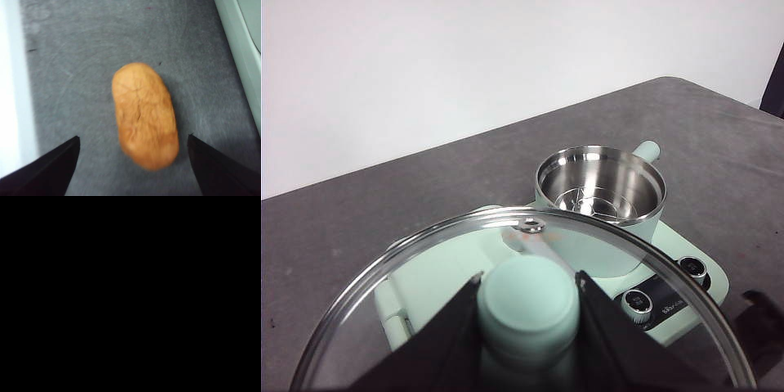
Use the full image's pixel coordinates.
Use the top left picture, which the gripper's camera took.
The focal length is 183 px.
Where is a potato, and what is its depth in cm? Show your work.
Location: (144, 115)
Endpoints: (137, 62), (153, 169)
Apparent size = √((153 − 137)² + (169 − 62)²) = 108 px
Physical size ≈ 9.0 cm
Depth = focal length × physical size ÷ apparent size = 183 × 9.0 ÷ 108 = 15.2 cm
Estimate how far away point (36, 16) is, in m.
0.211
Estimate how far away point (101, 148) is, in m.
0.183
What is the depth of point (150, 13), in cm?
21.0
